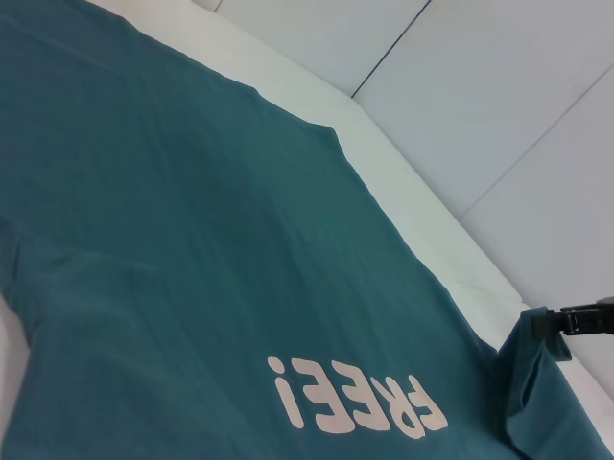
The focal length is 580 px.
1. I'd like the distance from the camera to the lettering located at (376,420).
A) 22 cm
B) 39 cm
B)
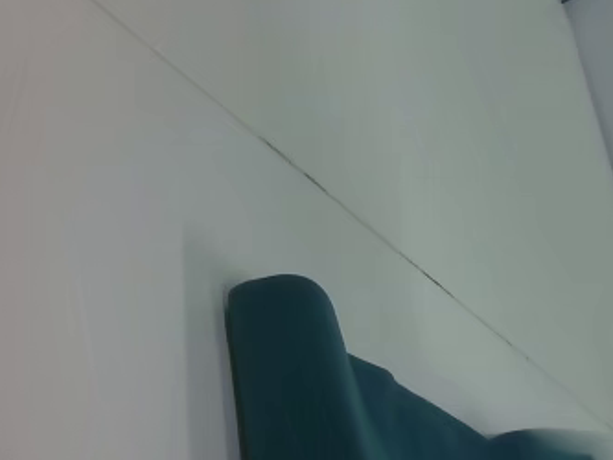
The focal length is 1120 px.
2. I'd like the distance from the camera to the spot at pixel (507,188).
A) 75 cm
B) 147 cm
A)
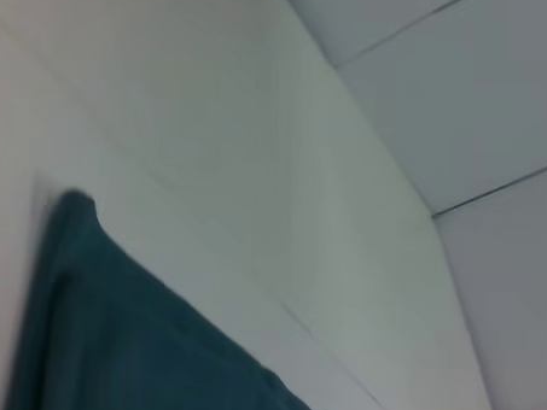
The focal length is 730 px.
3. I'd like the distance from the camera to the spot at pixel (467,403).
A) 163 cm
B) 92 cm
B)
